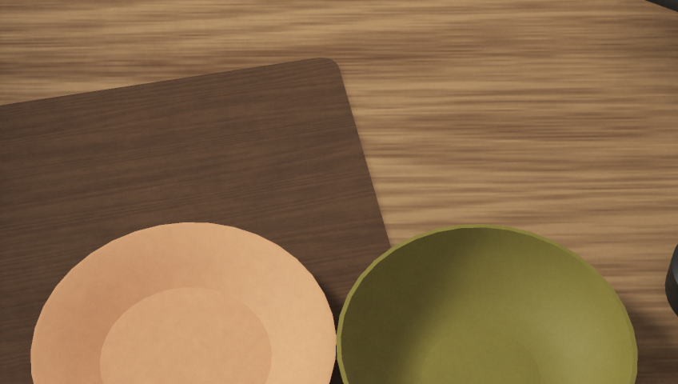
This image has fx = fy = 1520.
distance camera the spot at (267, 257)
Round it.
About 1.05 m

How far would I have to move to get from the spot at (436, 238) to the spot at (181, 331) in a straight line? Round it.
About 0.18 m

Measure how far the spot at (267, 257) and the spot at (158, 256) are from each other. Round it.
About 0.08 m

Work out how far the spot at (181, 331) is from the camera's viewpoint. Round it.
About 1.03 m

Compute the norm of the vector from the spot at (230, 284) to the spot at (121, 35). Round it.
About 0.27 m

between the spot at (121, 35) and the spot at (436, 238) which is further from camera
The spot at (121, 35)

